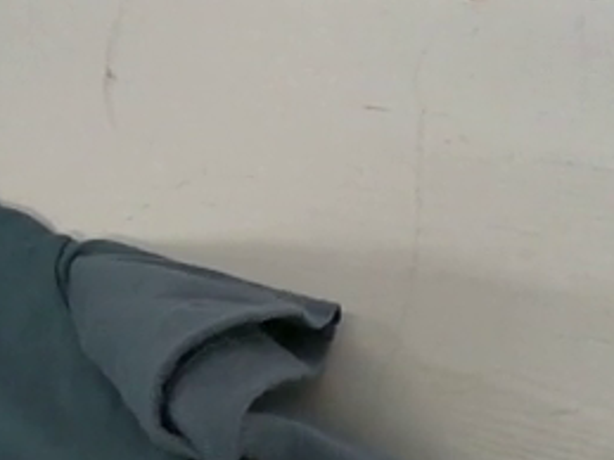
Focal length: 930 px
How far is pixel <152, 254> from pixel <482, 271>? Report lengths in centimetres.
11.2 centimeters
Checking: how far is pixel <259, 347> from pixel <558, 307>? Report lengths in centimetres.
8.8 centimeters
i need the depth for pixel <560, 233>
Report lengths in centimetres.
28.1 centimeters
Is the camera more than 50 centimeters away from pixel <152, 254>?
nope
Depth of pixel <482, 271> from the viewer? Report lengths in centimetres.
28.5 centimeters
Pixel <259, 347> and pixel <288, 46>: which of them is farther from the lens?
pixel <288, 46>
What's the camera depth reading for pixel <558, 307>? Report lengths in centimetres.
27.4 centimeters
